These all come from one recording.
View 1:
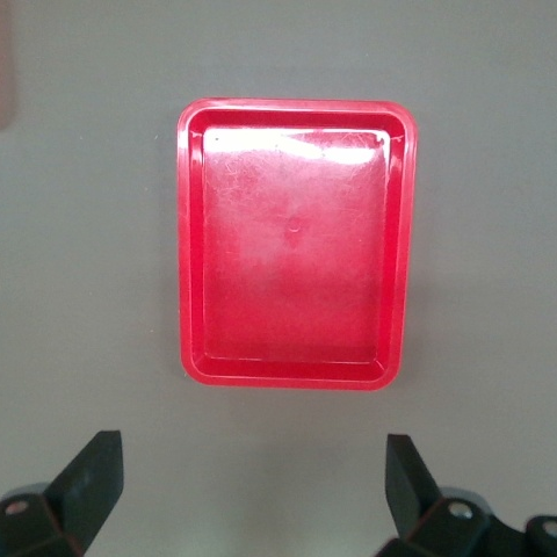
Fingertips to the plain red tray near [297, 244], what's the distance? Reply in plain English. About 15in straight-line.
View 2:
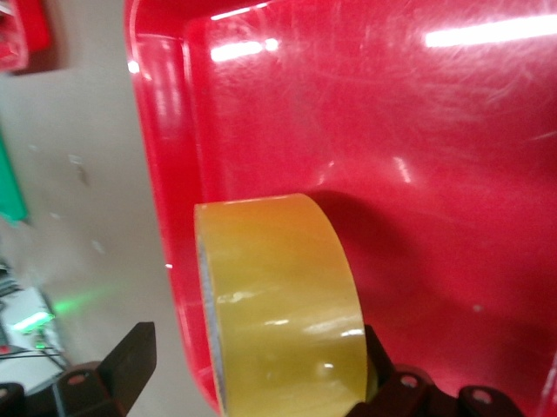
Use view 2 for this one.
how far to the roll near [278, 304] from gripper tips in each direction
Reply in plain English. You'd move 0in right, 1in up and 2in back.
